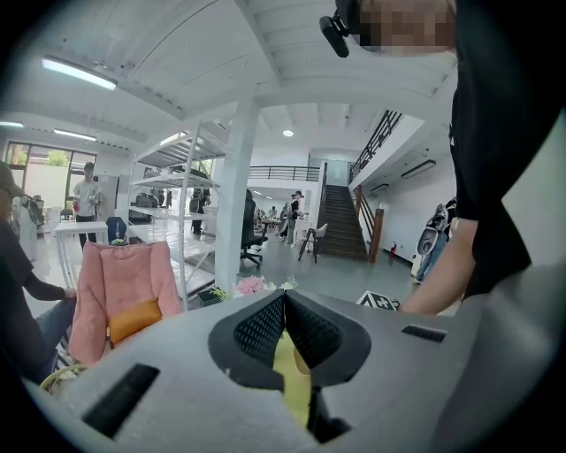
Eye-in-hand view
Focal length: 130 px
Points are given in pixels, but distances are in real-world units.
distance the point at x=245, y=265 to the point at x=314, y=242:
1.45 m
range the point at x=295, y=271 to the point at x=393, y=151:
2.93 m
the point at x=271, y=134 distance from lens:
6.13 m
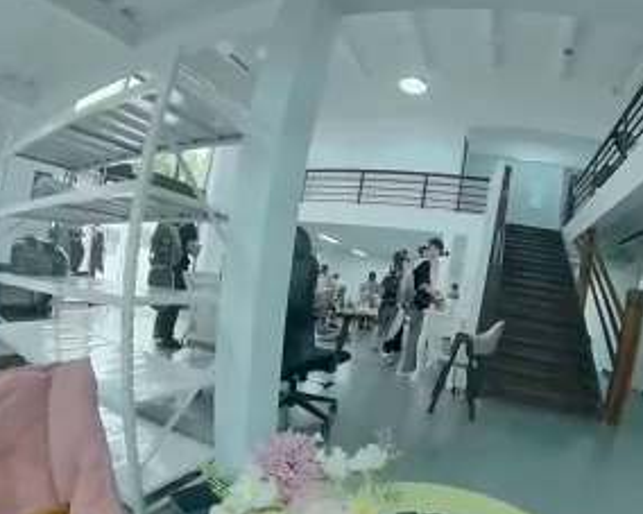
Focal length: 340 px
distance the point at x=628, y=352 to the point at x=195, y=75:
7.72 m
range the point at x=404, y=426 to the point at x=562, y=401:
1.79 m
the point at x=628, y=352 distance from lens:
2.13 m
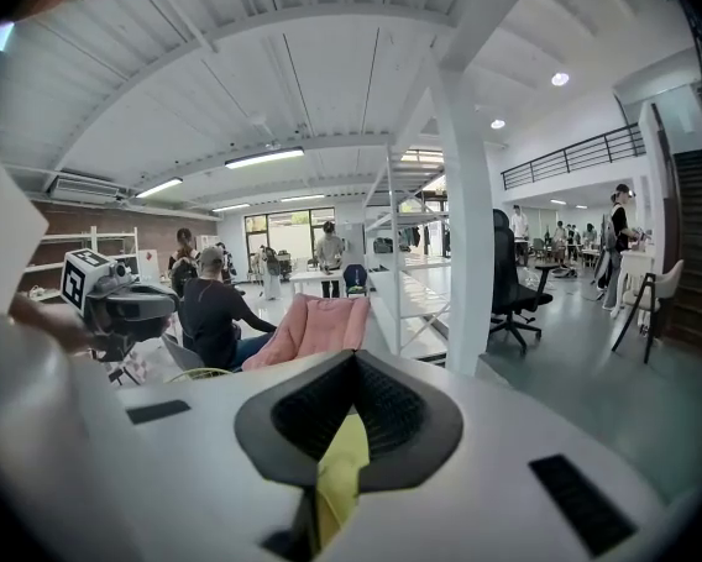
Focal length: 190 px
distance the point at x=242, y=279 to the point at x=487, y=331:
5.67 m
range the point at x=299, y=250 to the point at x=224, y=243:
2.38 m
the point at x=199, y=242 distance from lens:
4.39 m
